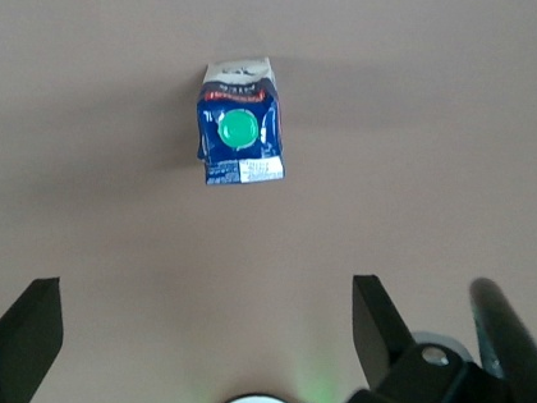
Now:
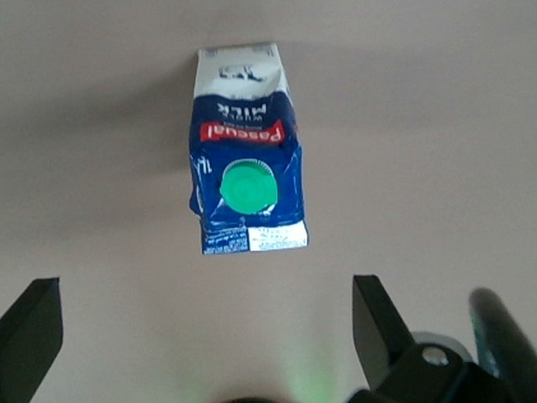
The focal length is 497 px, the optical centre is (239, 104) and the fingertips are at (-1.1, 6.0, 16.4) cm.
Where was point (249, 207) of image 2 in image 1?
[240, 141]
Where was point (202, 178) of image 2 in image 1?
[206, 126]
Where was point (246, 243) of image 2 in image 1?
[238, 175]
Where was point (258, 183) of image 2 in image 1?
[246, 124]
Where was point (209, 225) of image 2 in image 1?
[210, 160]
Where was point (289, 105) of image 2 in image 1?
[271, 84]
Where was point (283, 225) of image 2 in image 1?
[264, 158]
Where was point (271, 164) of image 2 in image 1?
[255, 113]
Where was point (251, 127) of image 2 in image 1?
[242, 95]
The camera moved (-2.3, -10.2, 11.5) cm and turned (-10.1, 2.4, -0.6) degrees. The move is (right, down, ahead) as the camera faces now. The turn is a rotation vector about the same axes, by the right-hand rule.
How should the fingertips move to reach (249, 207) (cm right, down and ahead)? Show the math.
In image 1: (240, 141)
Lens distortion: small
Without the rotation = (240, 141) rotated by (10.1, -2.4, 0.6) degrees = (219, 53)
Shift in y = 53 - 207 = -154 px
Pixels from centre = 53 - 104 = -51 px
Depth = (focal length · move down - pixels from centre · move ahead) / shift = (497 · (-10.2) - (-51) · 11.5) / (-154) = (-5069.4 - (-586.5)) / (-154) = -4482.9 / (-154) = 29.1 cm
Right of the camera = (x - centre x) · depth / focal length = (249 - 239) · 29.1 / 497 = 0.6 cm
Down from the camera = (y - centre y) · depth / focal length = (207 - 104) · 29.1 / 497 = 6.0 cm
Offset = (right, down, depth) - fingertips = (0.6, 6.0, 29.1) - (-1.1, 6.0, 16.4) = (1.7, 0.0, 12.7) cm
Is that point where the fingertips would close? no
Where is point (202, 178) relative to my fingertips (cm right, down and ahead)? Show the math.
In image 1: (206, 126)
Lens distortion: small
Without the rotation = (206, 126) rotated by (10.1, -2.4, 0.6) degrees = (185, 37)
Shift in y = 37 - 178 = -141 px
Pixels from centre = 37 - 104 = -67 px
Depth = (focal length · move down - pixels from centre · move ahead) / shift = (497 · (-10.2) - (-67) · 11.5) / (-141) = (-5069.4 - (-770.5)) / (-141) = -4298.9 / (-141) = 30.5 cm
Right of the camera = (x - centre x) · depth / focal length = (202 - 239) · 30.5 / 497 = -2.3 cm
Down from the camera = (y - centre y) · depth / focal length = (178 - 104) · 30.5 / 497 = 4.5 cm
Offset = (right, down, depth) - fingertips = (-2.3, 4.5, 30.5) - (-1.1, 6.0, 16.4) = (-1.2, -1.5, 14.1) cm
Is that point where the fingertips would close? no
